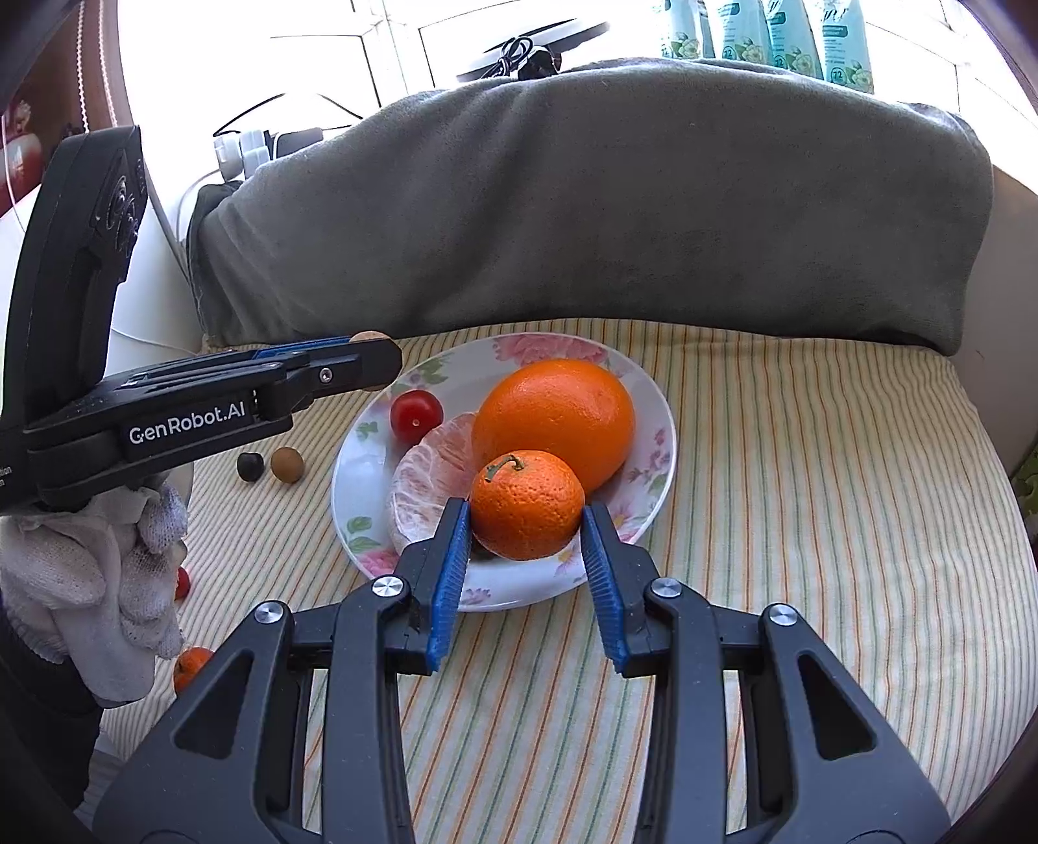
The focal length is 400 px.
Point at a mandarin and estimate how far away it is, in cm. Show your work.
Pixel: (527, 504)
Endpoints: (470, 511), (584, 498)
Apparent size = sqrt((584 - 470)^2 + (511 - 498)^2) = 115 px
True size ≈ 3.4 cm
Depth = focal length * true size / apparent size = 400 * 3.4 / 115 = 11.8 cm
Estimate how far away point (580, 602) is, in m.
0.16
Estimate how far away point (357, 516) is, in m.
0.18
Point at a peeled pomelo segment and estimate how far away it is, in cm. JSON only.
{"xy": [429, 474], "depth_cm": 18.9}
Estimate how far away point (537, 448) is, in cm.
15.9
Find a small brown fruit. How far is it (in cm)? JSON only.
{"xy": [287, 465], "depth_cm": 23.9}
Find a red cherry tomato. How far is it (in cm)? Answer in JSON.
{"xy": [416, 415], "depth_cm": 21.1}
